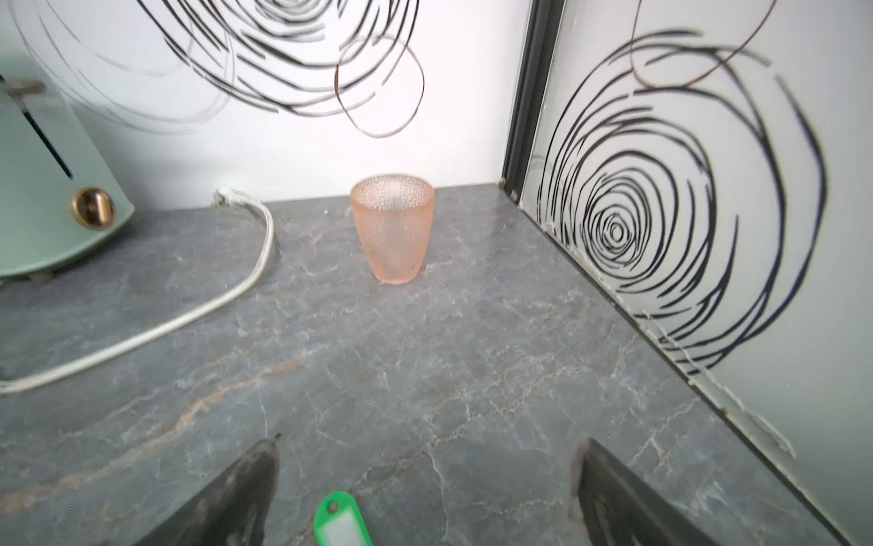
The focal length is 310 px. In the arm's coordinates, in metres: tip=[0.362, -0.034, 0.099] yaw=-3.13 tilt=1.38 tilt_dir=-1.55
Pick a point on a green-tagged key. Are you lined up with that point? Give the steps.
Green-tagged key: pixel (343, 519)
Spot straight below the gripper: (431, 542)
Error right in the image ≈ -0.045 m
Error up in the image ≈ 0.007 m
Image right, in the arm's axes = (cos(yaw), sin(yaw)) = (cos(-3.13), sin(-3.13)) = (-1.000, -0.012)
Image up, in the arm's axes = (-sin(yaw), cos(yaw)) = (0.012, -1.000)
Move = error right × image right + error up × image up = -0.045 × (-1.000, -0.012) + 0.007 × (0.012, -1.000) = (0.045, -0.006) m
Goal = tip + move = (0.362, -0.034) + (0.045, -0.006) = (0.407, -0.040) m
Length of the move = √(0.045² + (-0.006)²) = 0.045 m
Lined up (within 0.02 m)? 0.045 ≥ 0.02, so no
